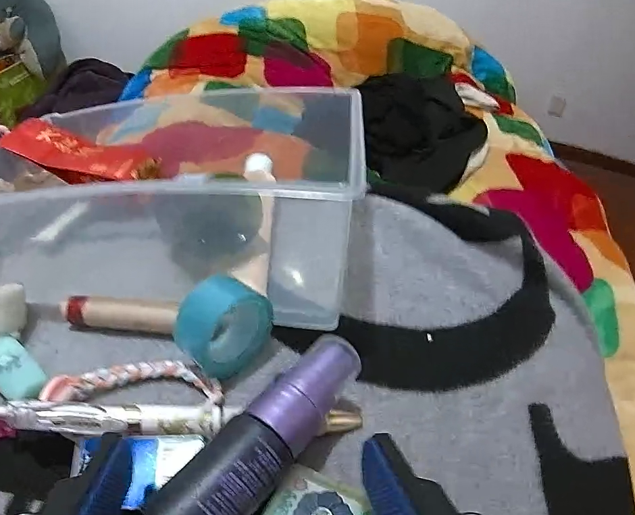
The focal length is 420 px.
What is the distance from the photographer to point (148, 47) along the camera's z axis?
61.07 inches

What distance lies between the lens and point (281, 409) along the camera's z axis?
4.71 inches

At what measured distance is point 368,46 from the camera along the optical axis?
0.782 metres

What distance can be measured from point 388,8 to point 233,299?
85.1cm

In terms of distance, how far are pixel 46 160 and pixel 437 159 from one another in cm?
51.8

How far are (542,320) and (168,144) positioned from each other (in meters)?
0.279

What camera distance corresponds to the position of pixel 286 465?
11.3 cm

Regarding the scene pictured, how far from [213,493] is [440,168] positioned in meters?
0.567

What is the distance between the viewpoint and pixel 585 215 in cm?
51.2

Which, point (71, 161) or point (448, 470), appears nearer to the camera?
point (448, 470)

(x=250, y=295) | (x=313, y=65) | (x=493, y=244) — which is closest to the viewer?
(x=250, y=295)

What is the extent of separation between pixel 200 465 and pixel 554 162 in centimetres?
70.0

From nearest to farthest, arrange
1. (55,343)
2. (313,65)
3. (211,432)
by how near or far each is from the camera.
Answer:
(211,432)
(55,343)
(313,65)

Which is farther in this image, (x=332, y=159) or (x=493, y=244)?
(x=332, y=159)

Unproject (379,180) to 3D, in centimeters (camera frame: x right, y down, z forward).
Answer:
(8.7, -10.8, 57.1)

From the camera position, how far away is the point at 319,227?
0.514ft

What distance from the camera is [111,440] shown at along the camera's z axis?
0.090 meters

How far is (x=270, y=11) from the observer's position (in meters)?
0.803

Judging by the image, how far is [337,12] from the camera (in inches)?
30.41

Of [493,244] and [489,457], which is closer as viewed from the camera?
[489,457]

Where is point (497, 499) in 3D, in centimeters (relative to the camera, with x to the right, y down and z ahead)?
(7.1, 8.4, 12.6)

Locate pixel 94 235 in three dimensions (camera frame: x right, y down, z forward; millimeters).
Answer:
(-98, -13, 168)

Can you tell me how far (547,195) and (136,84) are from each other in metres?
0.761
